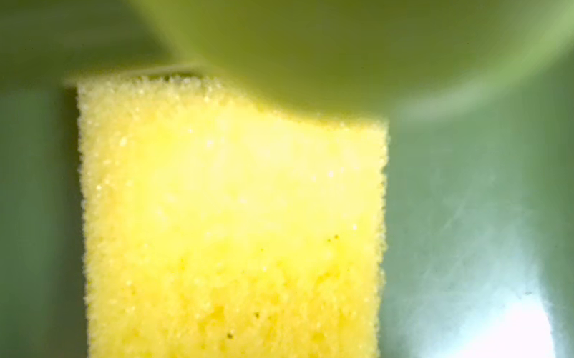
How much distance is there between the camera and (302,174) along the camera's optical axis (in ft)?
0.335

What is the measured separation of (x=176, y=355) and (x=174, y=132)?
0.146ft

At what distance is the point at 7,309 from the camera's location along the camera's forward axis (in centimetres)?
11.8

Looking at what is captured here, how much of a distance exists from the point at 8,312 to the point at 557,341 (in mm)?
144

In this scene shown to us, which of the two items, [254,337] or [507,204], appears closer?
[254,337]

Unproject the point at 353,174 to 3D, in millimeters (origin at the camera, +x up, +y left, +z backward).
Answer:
(0, -14, -102)

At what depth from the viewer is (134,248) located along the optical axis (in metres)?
0.101

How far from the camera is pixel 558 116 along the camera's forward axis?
5.19 inches

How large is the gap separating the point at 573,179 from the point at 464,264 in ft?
0.118

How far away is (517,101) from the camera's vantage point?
0.433 ft

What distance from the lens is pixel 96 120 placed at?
4.11 inches

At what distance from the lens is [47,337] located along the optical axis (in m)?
0.118

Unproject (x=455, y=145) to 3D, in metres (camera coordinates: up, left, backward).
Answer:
(0.008, -0.045, -0.131)

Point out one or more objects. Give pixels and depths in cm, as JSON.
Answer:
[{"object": "sponge", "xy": [229, 344], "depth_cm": 9.8}]

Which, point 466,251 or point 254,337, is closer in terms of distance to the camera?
point 254,337

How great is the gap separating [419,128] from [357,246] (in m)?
0.044

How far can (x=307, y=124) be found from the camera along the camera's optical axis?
0.103 meters
